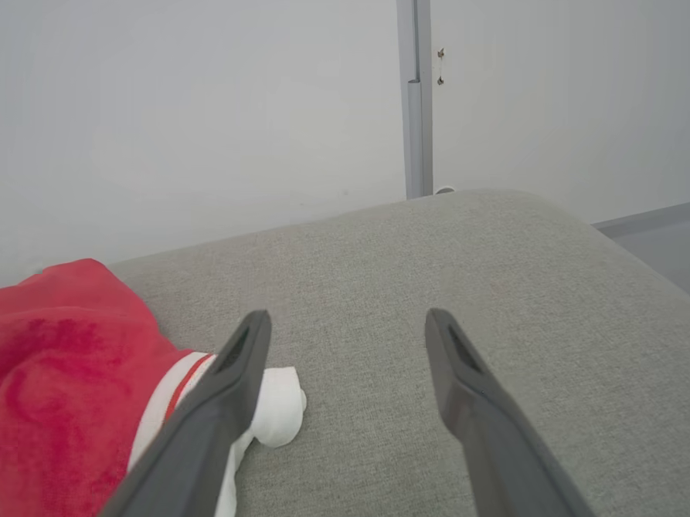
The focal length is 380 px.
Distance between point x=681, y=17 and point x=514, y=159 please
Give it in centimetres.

Around 35.3 centimetres, point to point.

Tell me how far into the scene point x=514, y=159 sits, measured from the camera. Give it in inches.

It's roughly 28.0 inches from the lens.

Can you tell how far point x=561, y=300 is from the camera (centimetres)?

Roughly 29.1 centimetres from the viewpoint.

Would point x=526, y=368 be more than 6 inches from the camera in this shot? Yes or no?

yes

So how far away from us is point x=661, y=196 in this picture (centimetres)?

It's 83.8 centimetres away.

